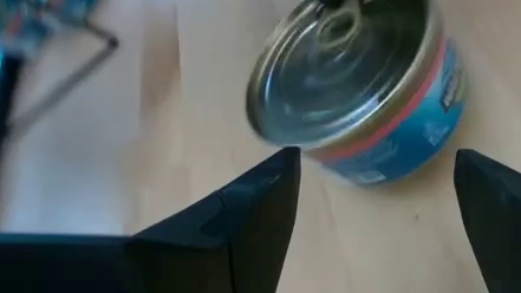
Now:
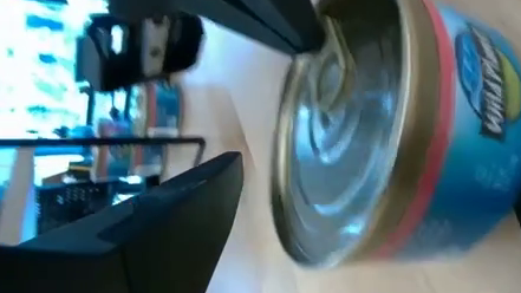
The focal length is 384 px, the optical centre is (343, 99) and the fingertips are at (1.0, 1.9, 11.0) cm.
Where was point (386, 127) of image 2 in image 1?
[377, 82]
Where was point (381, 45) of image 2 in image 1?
[390, 26]
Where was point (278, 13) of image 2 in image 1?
out of view
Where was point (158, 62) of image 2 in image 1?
out of view
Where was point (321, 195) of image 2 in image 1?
[293, 102]
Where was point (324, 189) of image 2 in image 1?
[298, 99]
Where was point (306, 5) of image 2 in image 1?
out of view
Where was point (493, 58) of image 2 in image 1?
[458, 65]
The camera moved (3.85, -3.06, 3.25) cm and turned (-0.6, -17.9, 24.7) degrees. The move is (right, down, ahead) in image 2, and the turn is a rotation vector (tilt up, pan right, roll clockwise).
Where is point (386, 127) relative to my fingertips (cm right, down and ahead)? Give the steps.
Match in image 1: (377, 82)
Lens distortion: small
Corrected for the turn = (377, 82) rotated by (0.6, 17.9, -24.7) degrees = (489, 36)
Parallax in x = 489 - 386 = 103 px
Pixels from centre = 489 - 343 = 146 px
Depth = (focal length * move right - pixels from centre * move ahead) / parallax = (384 * 3.85 - 146 * 3.25) / 103 = (1478.4 - 474.5) / 103 = 1003.9 / 103 = 9.7 cm
Right of the camera = (x - centre x) * depth / focal length = (386 - 343) * 9.7 / 384 = 1.1 cm
Down from the camera = (y - centre y) * depth / focal length = (127 - 99) * 9.7 / 384 = 0.7 cm
From the fingertips = (right, down, depth) - fingertips = (1.1, 0.7, 9.7) - (1.0, 1.9, 11.0) = (0.1, -1.2, -1.3) cm
Between the fingers? maybe
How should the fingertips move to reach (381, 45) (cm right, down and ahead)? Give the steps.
Match in image 1: (390, 26)
Lens distortion: small
Corrected for the turn = (390, 26) rotated by (0.6, 17.9, -24.7) degrees = (477, -25)
Parallax in x = 477 - 381 = 96 px
Pixels from centre = 477 - 343 = 134 px
Depth = (focal length * move right - pixels from centre * move ahead) / parallax = (384 * 3.85 - 134 * 3.25) / 96 = (1478.4 - 435.5) / 96 = 1042.9 / 96 = 10.9 cm
Right of the camera = (x - centre x) * depth / focal length = (381 - 343) * 10.9 / 384 = 1.1 cm
Down from the camera = (y - centre y) * depth / focal length = (45 - 99) * 10.9 / 384 = -1.5 cm
From the fingertips = (right, down, depth) - fingertips = (1.1, -1.5, 10.9) - (1.0, 1.9, 11.0) = (0.1, -3.4, -0.1) cm
Between the fingers? no
